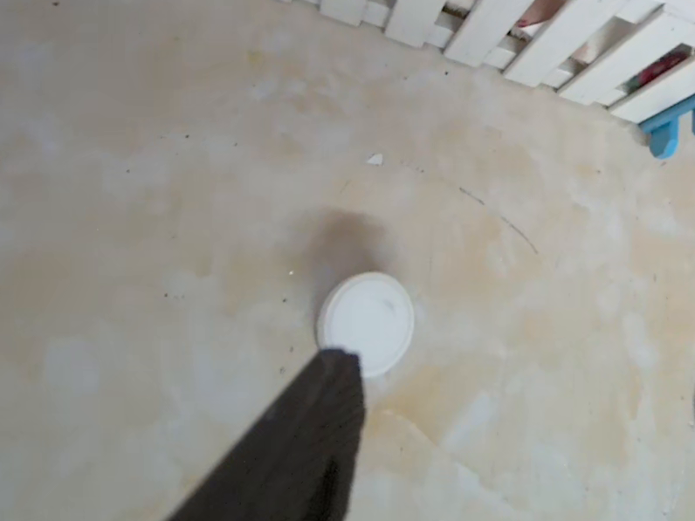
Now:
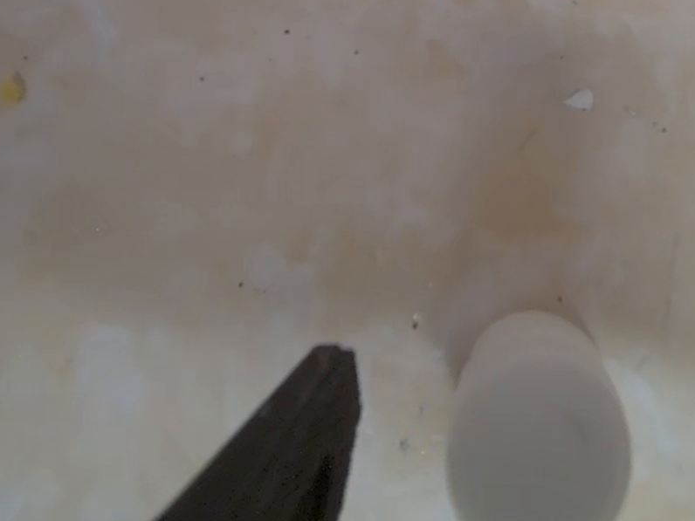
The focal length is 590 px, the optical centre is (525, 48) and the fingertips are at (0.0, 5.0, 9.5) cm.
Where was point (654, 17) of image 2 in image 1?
[413, 110]
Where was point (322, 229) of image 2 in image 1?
[219, 254]
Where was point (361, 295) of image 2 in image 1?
[248, 288]
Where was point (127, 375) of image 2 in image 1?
[84, 367]
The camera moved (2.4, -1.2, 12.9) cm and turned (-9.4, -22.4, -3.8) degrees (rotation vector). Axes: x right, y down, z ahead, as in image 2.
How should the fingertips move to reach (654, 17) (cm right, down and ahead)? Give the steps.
Same point in image 1: (413, 110)
Lens distortion: small
With the camera's turn undone = (413, 110) rotated by (9.4, 22.4, 3.8) degrees = (646, 12)
Shift in x = 646 - 654 = -8 px, too small to triangulate
Depth ≈ 15.4 cm
Right of the camera = (x - centre x) * depth / focal length = (654 - 525) * 15.4 / 590 = 3.4 cm
Down from the camera = (y - centre y) * depth / focal length = (17 - 48) * 15.4 / 590 = -0.8 cm
From the fingertips = (right, down, depth) - fingertips = (3.4, -0.8, 15.4) - (0.0, 5.0, 9.5) = (3.4, -5.8, 5.9) cm
If I closed now, would that point be between the fingertips? no
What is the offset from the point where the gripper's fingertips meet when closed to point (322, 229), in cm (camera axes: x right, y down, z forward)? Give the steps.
Same point in image 1: (219, 254)
Lens distortion: small
With the camera's turn undone = (219, 254) rotated by (9.4, 22.4, 3.8) degrees = (472, 123)
Shift in x = 472 - 322 = 150 px
Pixels from centre = 472 - 525 = -53 px
Depth = (focal length * move right - pixels from centre * move ahead) / shift = (590 * 2.4 - (-53) * 12.9) / 150 = (1416 - (-683.7)) / 150 = 2099.7 / 150 = 14.0 cm
Right of the camera ≈ -4.8 cm
Down from the camera ≈ 4.0 cm
From the fingertips = (right, down, depth) - fingertips = (-4.8, 4.0, 14.0) - (0.0, 5.0, 9.5) = (-4.8, -1.0, 4.5) cm
If I closed now, would that point be between the fingertips? no
